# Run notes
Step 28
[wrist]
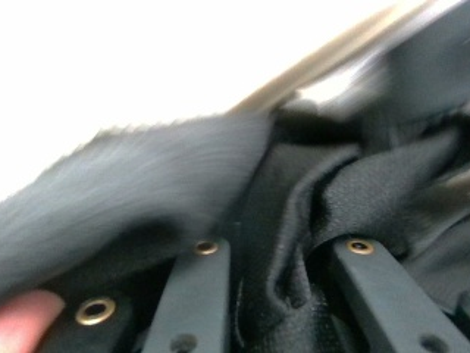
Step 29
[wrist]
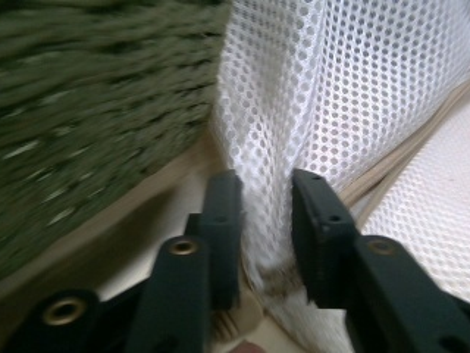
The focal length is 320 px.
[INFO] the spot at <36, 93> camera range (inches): 2.6
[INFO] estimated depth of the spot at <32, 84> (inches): 2.5
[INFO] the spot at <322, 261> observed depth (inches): 2.9
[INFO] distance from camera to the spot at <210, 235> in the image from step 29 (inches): 2.9
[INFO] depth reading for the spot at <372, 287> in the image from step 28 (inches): 2.4
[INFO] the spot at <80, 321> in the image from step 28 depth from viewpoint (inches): 2.2
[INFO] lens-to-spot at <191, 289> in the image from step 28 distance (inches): 2.4
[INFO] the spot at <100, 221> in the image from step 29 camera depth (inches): 4.3
